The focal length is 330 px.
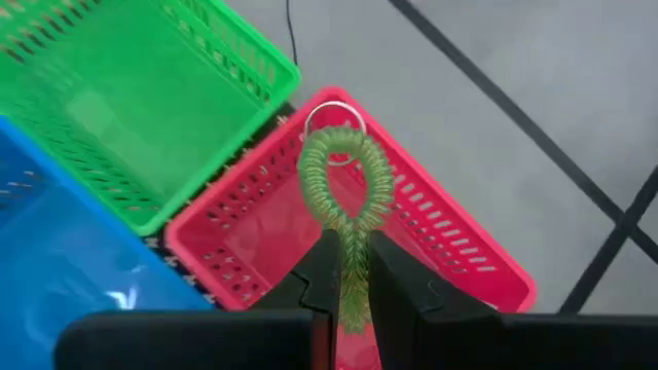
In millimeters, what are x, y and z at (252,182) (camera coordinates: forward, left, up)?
(178, 39, 2)

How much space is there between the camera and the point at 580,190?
37.7 cm

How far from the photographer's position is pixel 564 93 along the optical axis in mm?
403

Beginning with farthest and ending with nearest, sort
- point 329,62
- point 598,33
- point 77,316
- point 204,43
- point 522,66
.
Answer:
point 598,33 → point 522,66 → point 329,62 → point 204,43 → point 77,316

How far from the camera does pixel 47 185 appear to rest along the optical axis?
19.0cm

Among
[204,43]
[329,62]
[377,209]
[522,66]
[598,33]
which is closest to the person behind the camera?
[377,209]

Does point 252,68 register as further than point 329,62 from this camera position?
No

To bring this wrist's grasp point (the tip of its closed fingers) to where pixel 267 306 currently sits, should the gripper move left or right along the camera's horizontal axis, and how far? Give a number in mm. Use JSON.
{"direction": "left", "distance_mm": 21}

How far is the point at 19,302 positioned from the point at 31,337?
20 mm

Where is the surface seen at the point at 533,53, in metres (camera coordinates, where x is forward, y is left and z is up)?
(0.406, -0.255, 0.164)

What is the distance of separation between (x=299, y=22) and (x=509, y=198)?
0.294 metres

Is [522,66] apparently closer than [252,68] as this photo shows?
No

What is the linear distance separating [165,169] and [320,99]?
0.108 m

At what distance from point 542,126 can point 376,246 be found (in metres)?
0.391

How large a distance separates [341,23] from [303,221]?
254mm

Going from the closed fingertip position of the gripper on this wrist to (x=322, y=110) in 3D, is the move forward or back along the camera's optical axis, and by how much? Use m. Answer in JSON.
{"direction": "forward", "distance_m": 0.062}

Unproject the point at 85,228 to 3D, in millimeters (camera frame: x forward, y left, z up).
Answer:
(191, 139, -24)

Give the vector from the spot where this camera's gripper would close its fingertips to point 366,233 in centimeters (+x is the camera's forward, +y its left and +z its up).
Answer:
(0.0, -0.3, 0.3)

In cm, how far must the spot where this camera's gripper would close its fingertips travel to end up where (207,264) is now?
8.7

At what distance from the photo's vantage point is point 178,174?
205mm

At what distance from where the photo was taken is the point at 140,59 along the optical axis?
0.705 feet

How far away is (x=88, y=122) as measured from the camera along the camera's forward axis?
0.664ft

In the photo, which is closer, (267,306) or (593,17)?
(267,306)

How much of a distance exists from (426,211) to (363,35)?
0.252 m

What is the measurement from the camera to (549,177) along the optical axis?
0.374 m

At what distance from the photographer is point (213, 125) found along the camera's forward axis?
0.214m

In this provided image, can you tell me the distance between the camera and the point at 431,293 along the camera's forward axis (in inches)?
2.57
